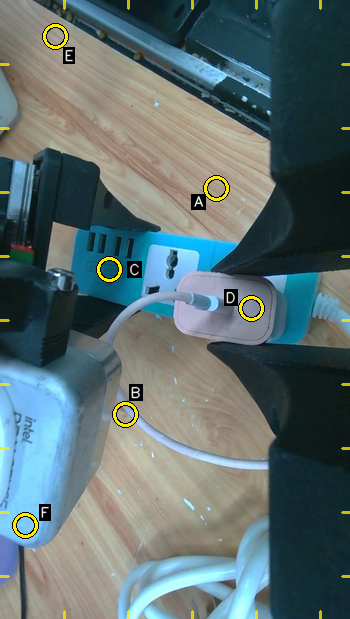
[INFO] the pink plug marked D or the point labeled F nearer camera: The point labeled F.
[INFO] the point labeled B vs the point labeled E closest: The point labeled B.
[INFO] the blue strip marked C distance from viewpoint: 20.6 centimetres.
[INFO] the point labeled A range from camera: 21.5 centimetres.
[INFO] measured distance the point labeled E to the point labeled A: 24.5 centimetres.
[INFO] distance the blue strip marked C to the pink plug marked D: 11.4 centimetres.
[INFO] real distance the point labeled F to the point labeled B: 17.0 centimetres.
